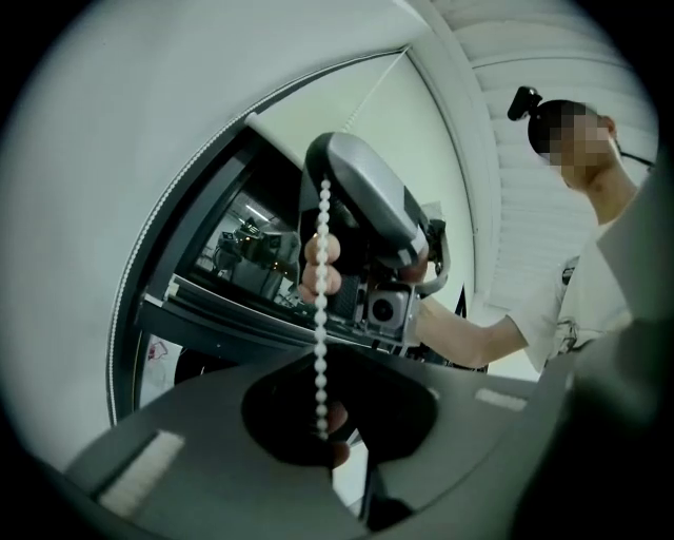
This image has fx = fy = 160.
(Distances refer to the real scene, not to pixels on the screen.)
The estimated distance from the spot at pixel 262,225 to the spot at pixel 350,187 is 243 mm.
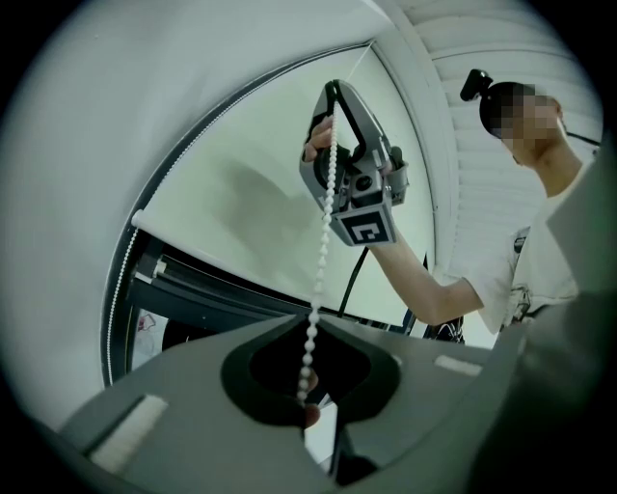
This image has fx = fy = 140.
The estimated distance from the spot at pixel 379,228 to the spot at pixel 314,144 is 108 mm.
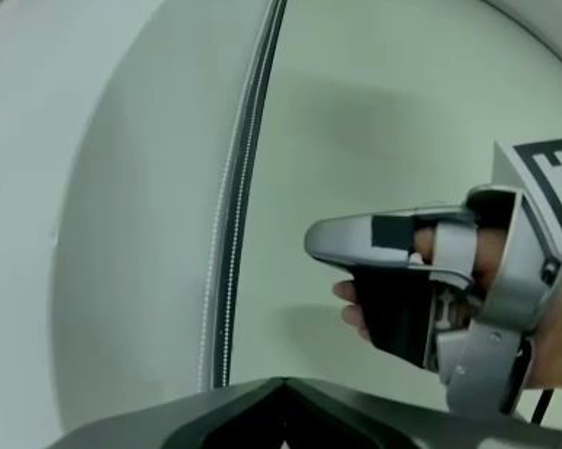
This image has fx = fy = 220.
The estimated distance from the blind at pixel 405,122 to the spot at pixel 408,355 is 466 mm.
